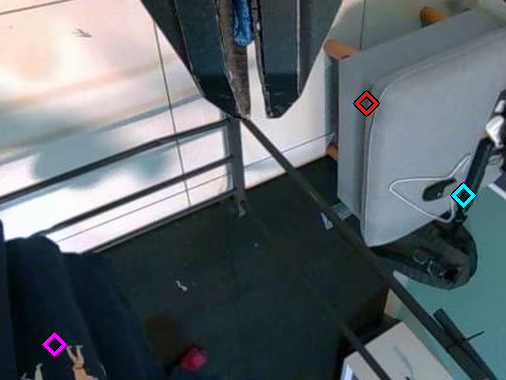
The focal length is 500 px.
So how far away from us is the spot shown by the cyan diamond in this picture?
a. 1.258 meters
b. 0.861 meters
a.

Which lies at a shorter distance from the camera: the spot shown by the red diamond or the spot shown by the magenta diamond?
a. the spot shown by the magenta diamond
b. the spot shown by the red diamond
a.

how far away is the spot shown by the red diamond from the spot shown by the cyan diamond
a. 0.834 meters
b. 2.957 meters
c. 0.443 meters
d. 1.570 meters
c.

